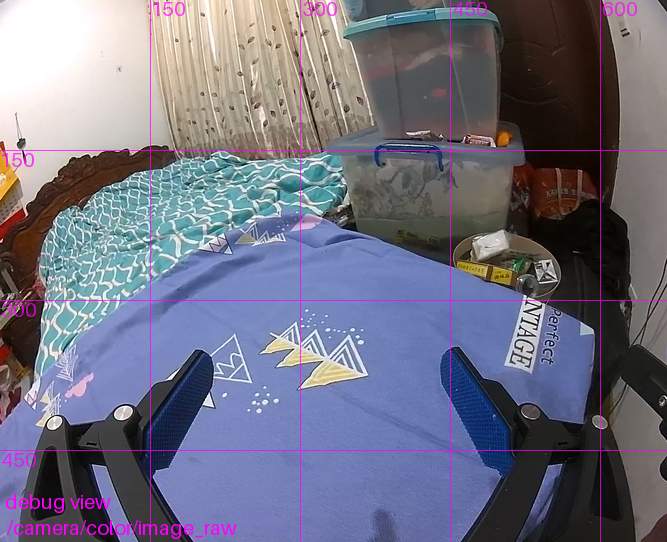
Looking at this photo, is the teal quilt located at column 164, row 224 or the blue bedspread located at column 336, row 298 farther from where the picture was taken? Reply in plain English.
That's the teal quilt.

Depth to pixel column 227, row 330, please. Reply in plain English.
16.0 inches.

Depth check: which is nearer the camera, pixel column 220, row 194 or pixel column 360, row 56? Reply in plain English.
Pretty sure it's pixel column 360, row 56.

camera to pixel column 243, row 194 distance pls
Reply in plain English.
I'd say 41.0 inches.

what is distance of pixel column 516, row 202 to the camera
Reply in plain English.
It's 40.3 inches away.

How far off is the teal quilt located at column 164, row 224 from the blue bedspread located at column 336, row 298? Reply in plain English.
Close to 35.7 inches.

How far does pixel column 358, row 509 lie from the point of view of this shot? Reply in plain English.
Approximately 6.9 inches.

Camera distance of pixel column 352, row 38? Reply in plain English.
Depth: 19.7 inches.

